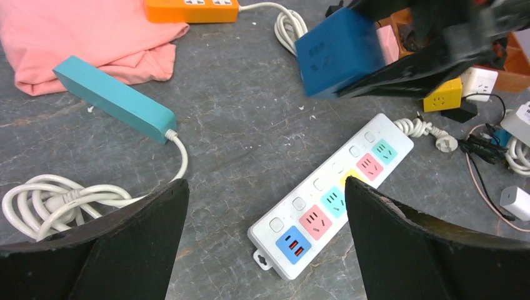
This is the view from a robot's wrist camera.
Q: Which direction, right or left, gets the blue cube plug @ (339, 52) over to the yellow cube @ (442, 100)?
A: right
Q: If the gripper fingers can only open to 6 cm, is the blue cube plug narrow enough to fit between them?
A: No.
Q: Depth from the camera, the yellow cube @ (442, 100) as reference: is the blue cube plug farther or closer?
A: closer
